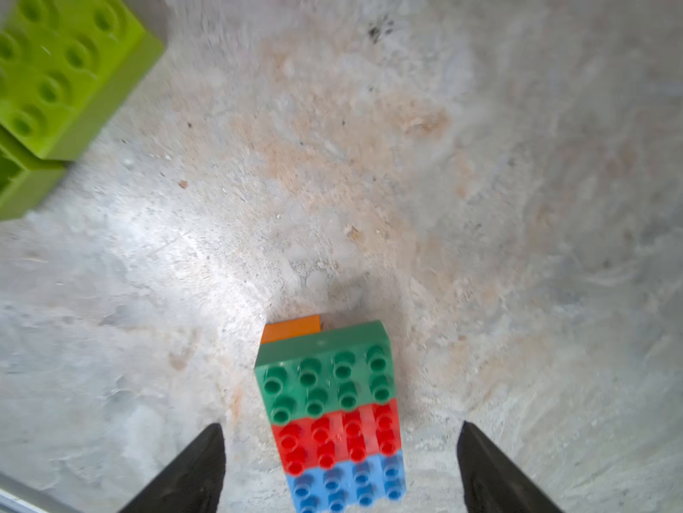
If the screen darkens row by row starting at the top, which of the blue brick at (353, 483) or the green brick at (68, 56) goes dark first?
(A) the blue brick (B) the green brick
B
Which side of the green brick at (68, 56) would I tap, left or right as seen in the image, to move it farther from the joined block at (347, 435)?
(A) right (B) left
A
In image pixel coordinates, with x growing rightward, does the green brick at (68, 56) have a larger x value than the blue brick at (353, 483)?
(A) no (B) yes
A
